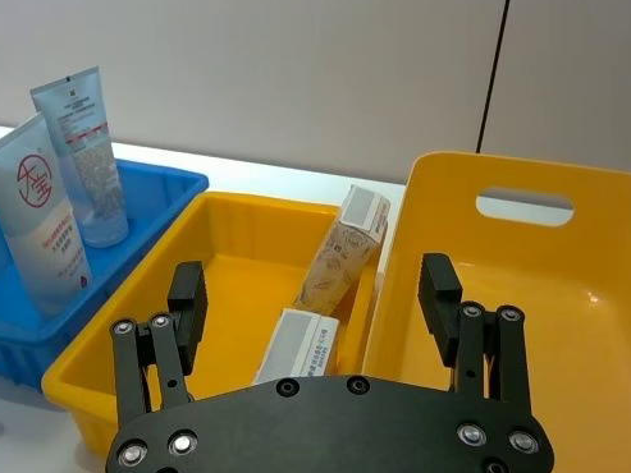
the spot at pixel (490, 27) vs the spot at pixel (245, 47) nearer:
The spot at pixel (490, 27).
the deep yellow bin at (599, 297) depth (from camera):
0.448m.
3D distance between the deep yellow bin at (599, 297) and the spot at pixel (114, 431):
0.401m.
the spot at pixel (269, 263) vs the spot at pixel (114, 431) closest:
The spot at pixel (114, 431).
